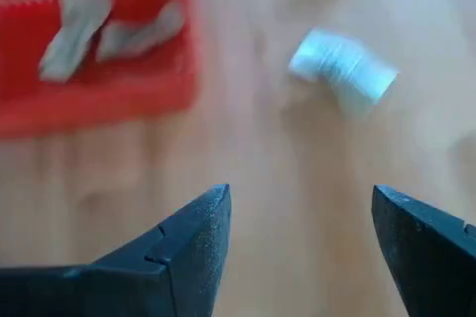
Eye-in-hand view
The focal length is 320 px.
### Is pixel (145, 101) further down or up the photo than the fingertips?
up

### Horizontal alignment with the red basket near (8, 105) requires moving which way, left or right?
left

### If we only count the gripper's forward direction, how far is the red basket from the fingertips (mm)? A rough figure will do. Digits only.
41

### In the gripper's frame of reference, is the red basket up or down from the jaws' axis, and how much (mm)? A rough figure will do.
up: 21

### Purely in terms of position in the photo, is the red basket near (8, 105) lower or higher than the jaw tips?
higher

